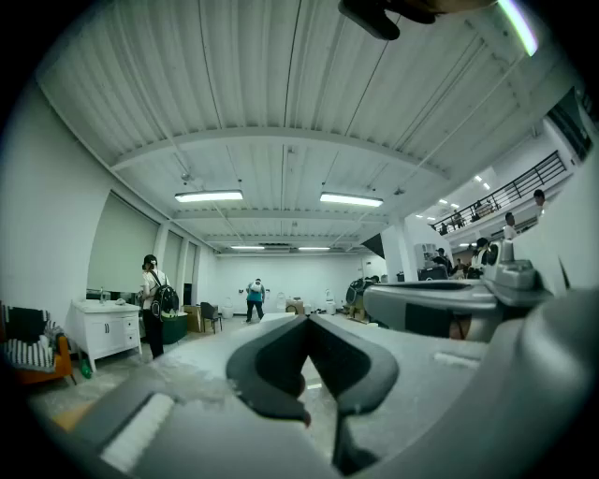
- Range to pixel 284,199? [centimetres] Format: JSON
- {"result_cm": 265.8}
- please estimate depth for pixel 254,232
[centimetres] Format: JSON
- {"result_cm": 415.5}
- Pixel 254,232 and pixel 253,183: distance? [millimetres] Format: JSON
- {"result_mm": 2201}
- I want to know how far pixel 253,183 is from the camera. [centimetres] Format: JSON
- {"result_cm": 216.6}
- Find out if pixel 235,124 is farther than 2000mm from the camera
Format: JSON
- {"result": false}
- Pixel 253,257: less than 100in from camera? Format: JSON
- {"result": false}
